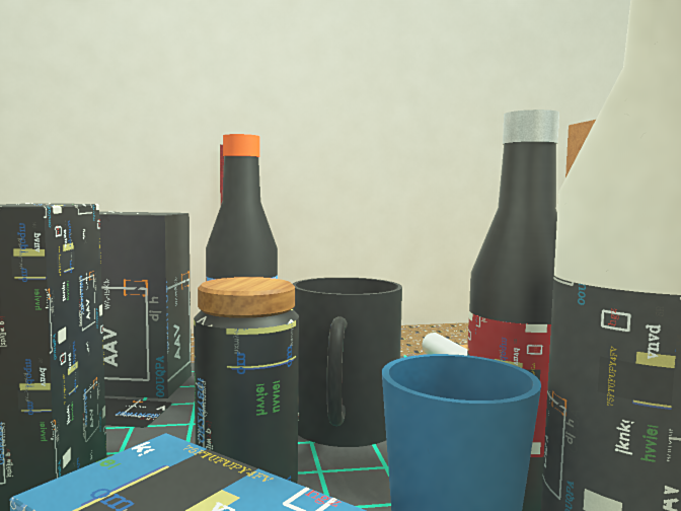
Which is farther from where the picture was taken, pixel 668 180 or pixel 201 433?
pixel 201 433

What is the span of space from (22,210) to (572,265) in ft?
0.829

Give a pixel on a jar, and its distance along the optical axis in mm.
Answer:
(248, 372), 310 mm

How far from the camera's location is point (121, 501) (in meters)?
0.194

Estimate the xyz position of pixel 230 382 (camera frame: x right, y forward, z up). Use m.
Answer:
(-0.061, 0.310, -0.070)

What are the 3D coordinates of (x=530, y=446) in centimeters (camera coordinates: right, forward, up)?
(7.6, 22.7, -7.6)

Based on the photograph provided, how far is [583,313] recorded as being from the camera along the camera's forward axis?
0.223 m

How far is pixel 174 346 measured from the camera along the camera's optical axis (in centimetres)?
51.6

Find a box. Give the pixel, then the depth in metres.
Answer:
(30, 345), 0.279 metres

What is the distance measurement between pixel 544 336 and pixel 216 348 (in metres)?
0.180

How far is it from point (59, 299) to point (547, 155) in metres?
0.274

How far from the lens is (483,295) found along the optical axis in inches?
12.69

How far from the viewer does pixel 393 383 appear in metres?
0.228

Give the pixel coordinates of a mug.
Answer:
(360,357)

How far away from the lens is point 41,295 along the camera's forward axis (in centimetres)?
27.7

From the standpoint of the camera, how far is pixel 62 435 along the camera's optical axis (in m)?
0.297

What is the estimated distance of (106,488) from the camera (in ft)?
0.663

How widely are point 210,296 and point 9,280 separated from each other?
0.099 m
